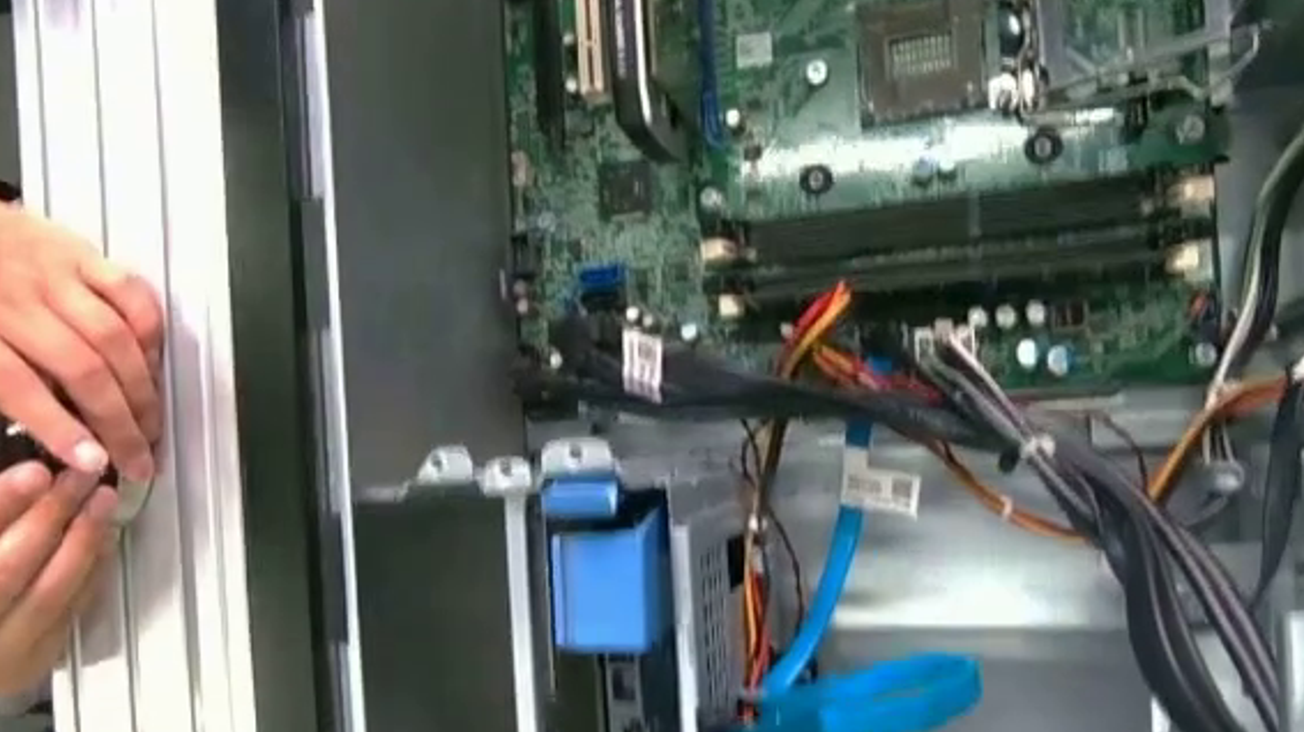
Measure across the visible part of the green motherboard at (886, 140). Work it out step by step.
Physical size ≈ 24.9 cm
Edge pixels: (512, 140), (1224, 140)
Apparent size = 1224 − 512 = 712 px
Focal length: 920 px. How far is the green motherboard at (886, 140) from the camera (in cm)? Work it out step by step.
Depth = focal length × physical size / apparent size = 920 × 24.9 / 712 = 32.2 cm
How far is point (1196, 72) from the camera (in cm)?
28.1
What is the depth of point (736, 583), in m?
0.275
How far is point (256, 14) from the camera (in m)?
0.217
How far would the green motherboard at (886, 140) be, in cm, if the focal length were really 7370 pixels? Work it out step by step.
Depth = focal length × physical size / apparent size = 7370 × 24.9 / 712 = 257.7 cm
